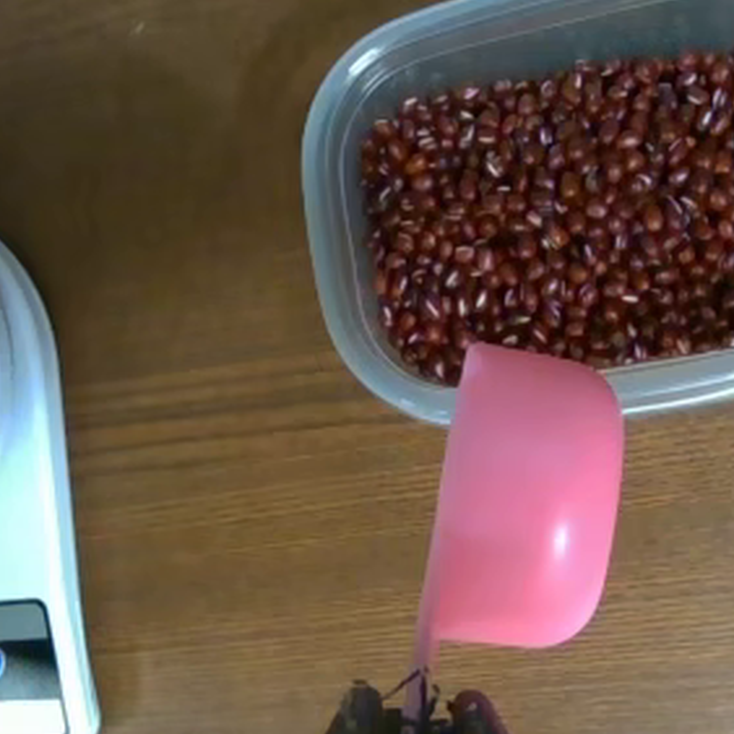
Based on the photo, the length of the pink scoop @ (534,446) is estimated at 3.9 cm.
To fit around the pink scoop @ (534,446), the fingers should spread 2.3 cm.
Looking through the camera, the pink scoop @ (534,446) is about 10.9 cm away.
